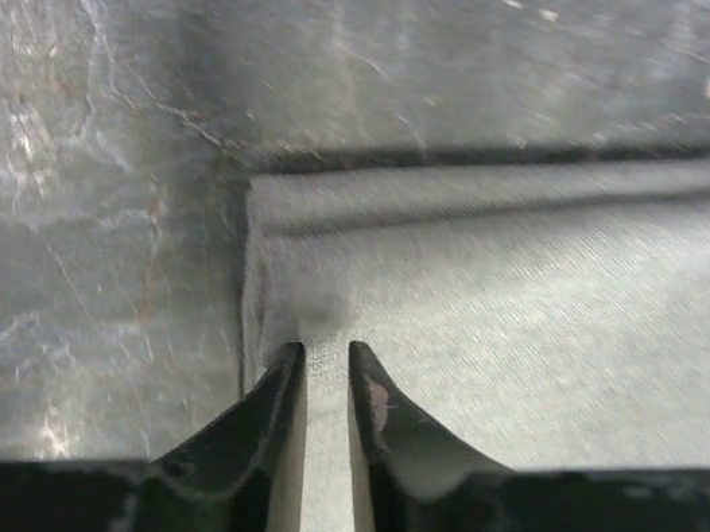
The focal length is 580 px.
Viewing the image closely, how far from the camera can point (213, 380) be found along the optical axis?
17.8 cm

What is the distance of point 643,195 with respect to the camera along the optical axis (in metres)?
0.182

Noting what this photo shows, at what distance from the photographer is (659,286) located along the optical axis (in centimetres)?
20.4

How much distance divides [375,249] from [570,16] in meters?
0.077

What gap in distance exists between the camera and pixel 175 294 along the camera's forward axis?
159mm

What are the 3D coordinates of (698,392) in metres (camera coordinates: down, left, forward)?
(0.053, -0.143, 0.245)

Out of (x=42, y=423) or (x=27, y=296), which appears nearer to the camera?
(x=27, y=296)

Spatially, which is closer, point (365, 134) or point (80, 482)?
point (80, 482)

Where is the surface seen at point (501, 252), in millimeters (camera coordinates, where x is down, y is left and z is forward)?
(-4, -44, 178)

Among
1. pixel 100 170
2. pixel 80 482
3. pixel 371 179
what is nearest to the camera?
pixel 80 482

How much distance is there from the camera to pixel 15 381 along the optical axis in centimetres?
15.9

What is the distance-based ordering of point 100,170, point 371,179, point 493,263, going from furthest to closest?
point 493,263 → point 371,179 → point 100,170

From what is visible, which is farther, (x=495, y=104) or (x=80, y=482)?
(x=495, y=104)

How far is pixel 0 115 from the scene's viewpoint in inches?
4.90

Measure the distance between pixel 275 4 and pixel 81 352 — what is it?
0.347 ft

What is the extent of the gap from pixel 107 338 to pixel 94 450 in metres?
0.045

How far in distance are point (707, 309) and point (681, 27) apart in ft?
0.356

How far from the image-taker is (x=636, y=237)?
189 mm

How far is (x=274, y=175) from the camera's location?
14.9 centimetres

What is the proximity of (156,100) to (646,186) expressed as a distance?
0.143 metres

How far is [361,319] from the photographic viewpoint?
17.8cm

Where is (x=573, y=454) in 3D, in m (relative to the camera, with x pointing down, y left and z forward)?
(0.079, -0.091, 0.245)

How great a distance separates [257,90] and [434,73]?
0.044 m
